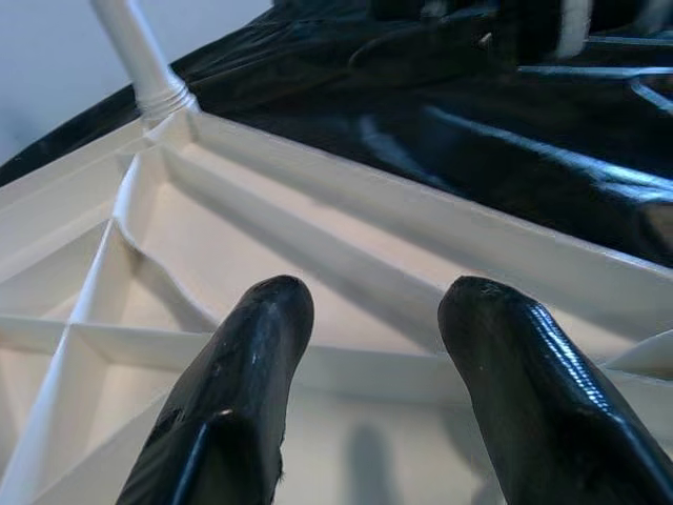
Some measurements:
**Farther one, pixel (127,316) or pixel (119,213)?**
pixel (119,213)

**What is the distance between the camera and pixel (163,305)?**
22.9 cm

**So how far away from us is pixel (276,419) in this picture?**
7.1 cm

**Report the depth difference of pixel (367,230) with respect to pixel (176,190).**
-8.7 cm

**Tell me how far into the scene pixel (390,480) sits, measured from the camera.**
13.1 cm

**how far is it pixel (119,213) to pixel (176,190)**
5.6 cm

